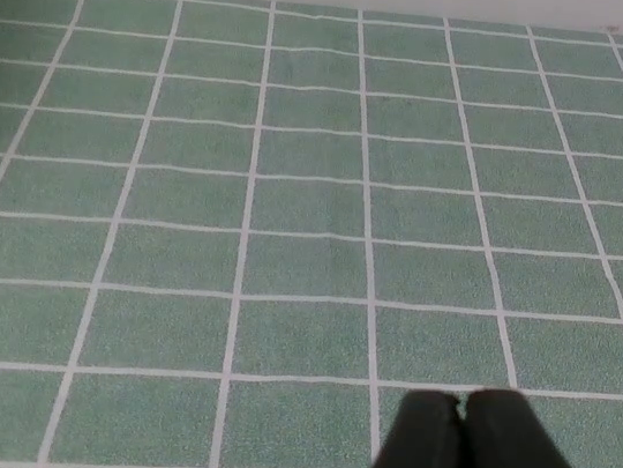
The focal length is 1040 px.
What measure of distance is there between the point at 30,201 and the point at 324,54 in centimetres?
17.0

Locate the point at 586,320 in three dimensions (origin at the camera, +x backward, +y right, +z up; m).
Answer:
(-0.361, 0.096, -0.031)

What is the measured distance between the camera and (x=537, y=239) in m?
0.397

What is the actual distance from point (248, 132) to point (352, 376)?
0.148m

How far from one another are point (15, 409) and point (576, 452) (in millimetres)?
166

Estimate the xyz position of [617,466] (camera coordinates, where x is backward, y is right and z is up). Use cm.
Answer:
(-31.1, 9.2, -7.0)

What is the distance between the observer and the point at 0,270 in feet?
1.205

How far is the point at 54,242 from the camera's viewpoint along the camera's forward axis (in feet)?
1.247

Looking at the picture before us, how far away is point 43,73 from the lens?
47.5 centimetres

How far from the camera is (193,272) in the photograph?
14.60 inches

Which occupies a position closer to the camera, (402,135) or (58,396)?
(58,396)

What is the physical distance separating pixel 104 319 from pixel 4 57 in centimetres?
18.4

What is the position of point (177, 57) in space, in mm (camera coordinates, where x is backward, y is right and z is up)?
(-495, -62, 82)

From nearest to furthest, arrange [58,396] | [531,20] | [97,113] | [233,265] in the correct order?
[58,396] < [233,265] < [97,113] < [531,20]

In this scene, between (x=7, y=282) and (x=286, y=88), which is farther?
(x=286, y=88)

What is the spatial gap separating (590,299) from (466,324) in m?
0.050

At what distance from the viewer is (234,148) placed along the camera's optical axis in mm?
436

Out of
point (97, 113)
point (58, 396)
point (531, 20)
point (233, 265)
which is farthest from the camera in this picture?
point (531, 20)

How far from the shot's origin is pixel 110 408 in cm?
32.0

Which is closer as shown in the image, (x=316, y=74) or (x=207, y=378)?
(x=207, y=378)

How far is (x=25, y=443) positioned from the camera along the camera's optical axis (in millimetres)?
309

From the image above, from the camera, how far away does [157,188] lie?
0.409 metres

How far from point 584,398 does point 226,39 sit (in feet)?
0.874
